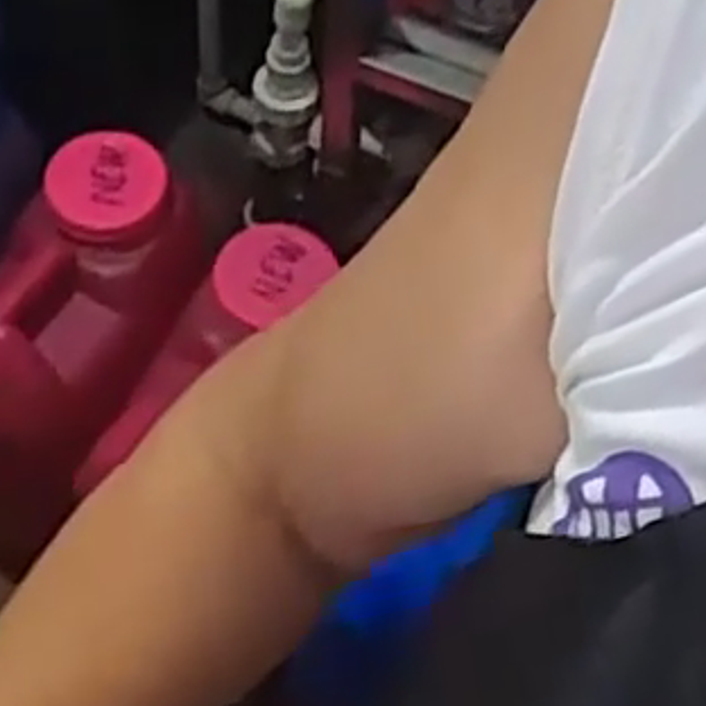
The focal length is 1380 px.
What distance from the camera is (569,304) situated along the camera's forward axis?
28.9 cm

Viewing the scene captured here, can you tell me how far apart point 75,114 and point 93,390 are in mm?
544

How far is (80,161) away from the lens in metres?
1.361

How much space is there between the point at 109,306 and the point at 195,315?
0.087 metres

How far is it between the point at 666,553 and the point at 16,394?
1.149m

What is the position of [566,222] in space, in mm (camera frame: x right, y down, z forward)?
(44, -27, 284)

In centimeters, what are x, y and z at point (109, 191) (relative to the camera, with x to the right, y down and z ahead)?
(-24.1, -16.1, 136.6)

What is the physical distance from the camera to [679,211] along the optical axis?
0.258m

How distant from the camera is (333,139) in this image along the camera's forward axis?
134.1cm

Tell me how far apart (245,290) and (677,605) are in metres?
1.074

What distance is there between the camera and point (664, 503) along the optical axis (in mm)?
270

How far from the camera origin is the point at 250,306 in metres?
1.300

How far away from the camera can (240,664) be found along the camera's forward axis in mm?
485

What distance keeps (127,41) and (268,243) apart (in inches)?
21.90

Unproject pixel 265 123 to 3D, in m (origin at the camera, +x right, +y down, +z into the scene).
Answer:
(-0.088, -0.231, 1.374)

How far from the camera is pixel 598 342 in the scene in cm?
28.4

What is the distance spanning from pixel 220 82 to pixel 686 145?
1.694 m

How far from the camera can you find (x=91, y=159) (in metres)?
1.365
